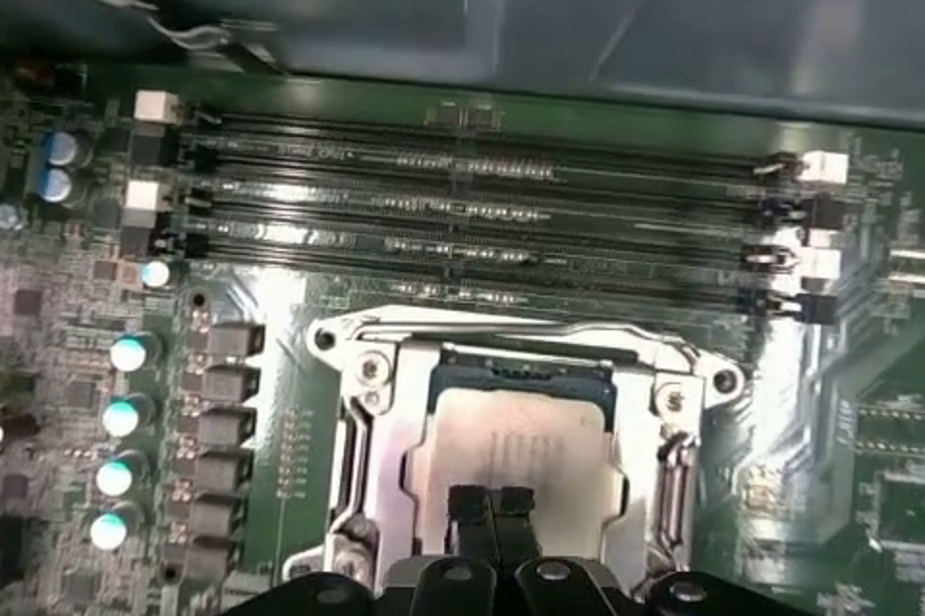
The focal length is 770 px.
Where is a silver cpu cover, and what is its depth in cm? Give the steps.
Location: (601, 433)
Opposite edges: (338, 443), (694, 471)
Size in the image = √((694 - 338)² + (471 - 443)²) = 357 px
Real size ≈ 8.1 cm
Distance = focal length · real size / size in the image = 770 · 8.1 / 357 = 17.5 cm
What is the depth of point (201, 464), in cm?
17.7
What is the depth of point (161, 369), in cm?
18.4
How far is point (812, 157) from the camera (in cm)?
16.3
